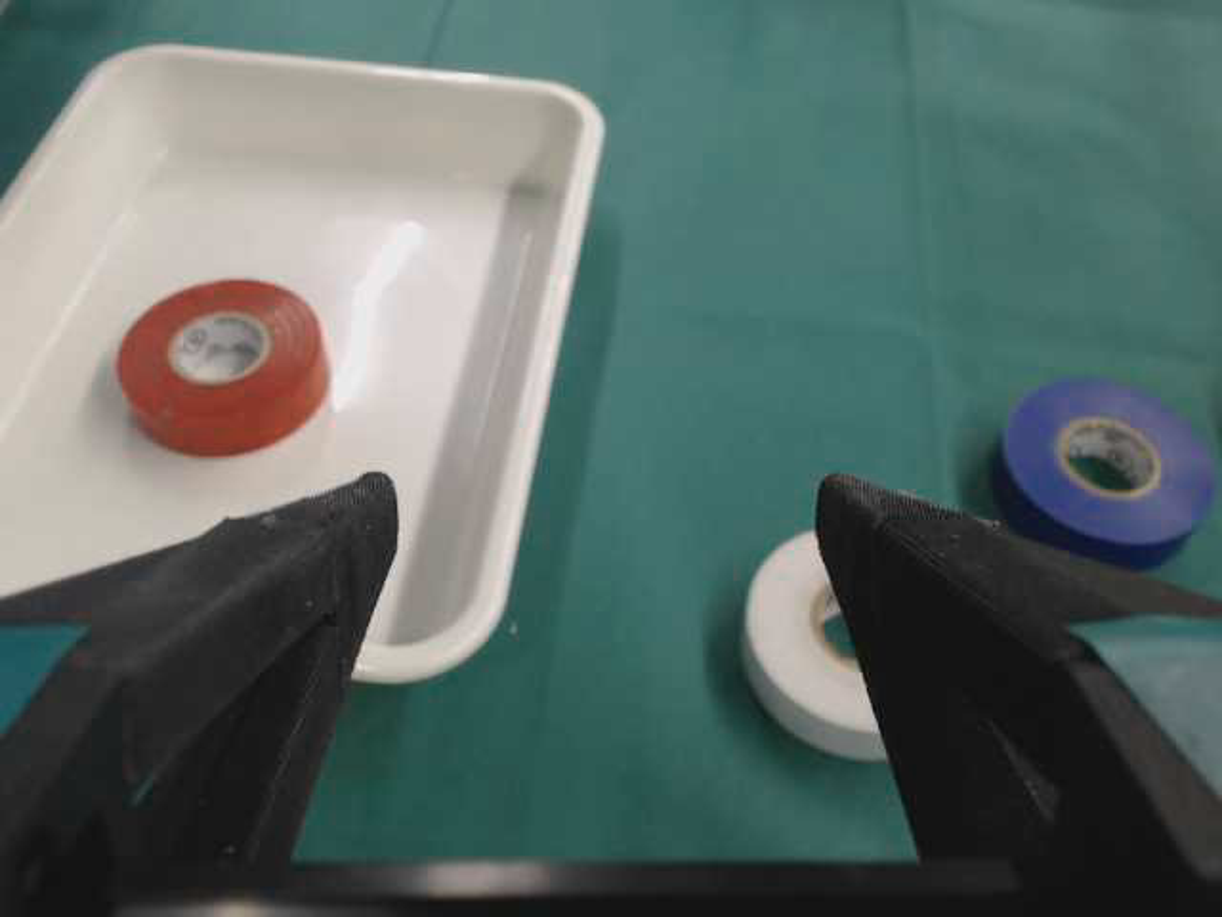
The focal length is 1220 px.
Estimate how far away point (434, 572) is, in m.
0.406
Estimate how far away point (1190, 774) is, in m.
0.088
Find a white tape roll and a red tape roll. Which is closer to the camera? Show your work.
White tape roll: at (812, 688), depth ≈ 36.3 cm
Red tape roll: at (222, 363), depth ≈ 44.2 cm
Compare the depths: 36.3 < 44.2
Answer: white tape roll
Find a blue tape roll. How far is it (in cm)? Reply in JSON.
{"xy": [1131, 520], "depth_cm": 40.7}
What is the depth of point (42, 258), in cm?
46.7
